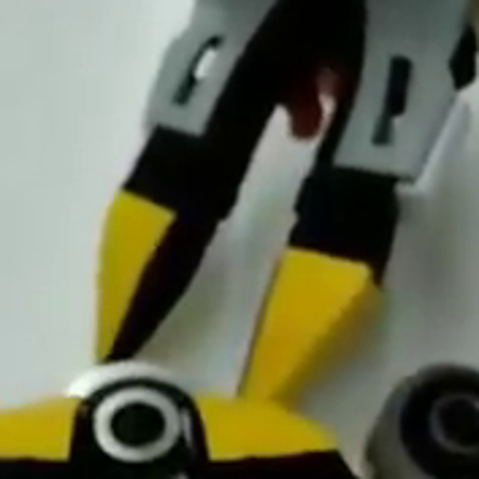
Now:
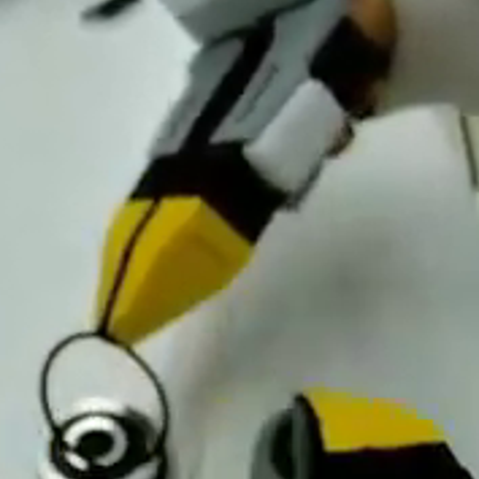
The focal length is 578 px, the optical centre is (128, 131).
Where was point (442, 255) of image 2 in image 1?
out of view
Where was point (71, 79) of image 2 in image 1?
[81, 9]
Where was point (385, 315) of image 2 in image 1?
out of view
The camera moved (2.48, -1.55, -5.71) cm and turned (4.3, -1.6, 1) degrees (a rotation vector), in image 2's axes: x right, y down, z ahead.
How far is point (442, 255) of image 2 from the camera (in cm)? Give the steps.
Same point in image 1: out of view, so can't triangulate
Estimated depth ≈ 25.8 cm
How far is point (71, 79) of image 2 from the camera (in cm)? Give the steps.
Same point in image 1: (81, 9)
Lens distortion: small
Without the rotation = (81, 9) rotated by (-4.3, 1.6, -1) degrees = (96, 55)
Shift in x = 96 − 71 = 25 px
Pixels from centre = 96 − 128 = -32 px
Depth = (focal length × move right − pixels from centre × move ahead) / shift = (578 × 2.48 − (-32) × (-5.71)) / 25 = (1433.44 − 182.72) / 25 = 1250.72 / 25 = 50.0 cm
